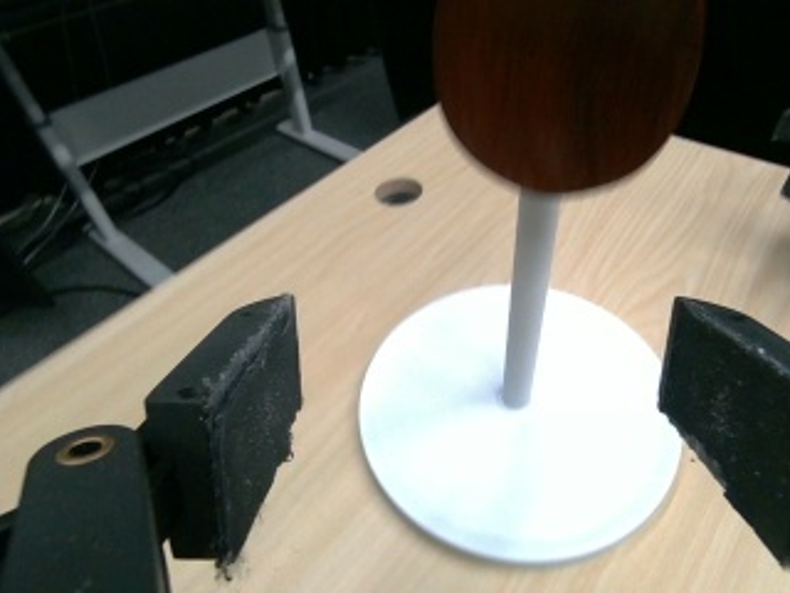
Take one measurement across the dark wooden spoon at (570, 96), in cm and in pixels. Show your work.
Real size ≈ 8.1 cm
Endpoints: (440, 96), (687, 96)
Size in pixels = 687 - 440 = 247 px
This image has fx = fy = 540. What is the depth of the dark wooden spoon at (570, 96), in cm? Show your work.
Distance = focal length × real size / size in pixels = 540 × 8.1 / 247 = 17.7 cm
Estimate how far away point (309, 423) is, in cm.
36.0
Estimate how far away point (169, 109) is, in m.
1.667
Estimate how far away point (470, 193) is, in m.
0.542
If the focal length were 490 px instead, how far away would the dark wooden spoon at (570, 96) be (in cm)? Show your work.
Distance = focal length × real size / size in pixels = 490 × 8.1 / 247 = 16.1 cm
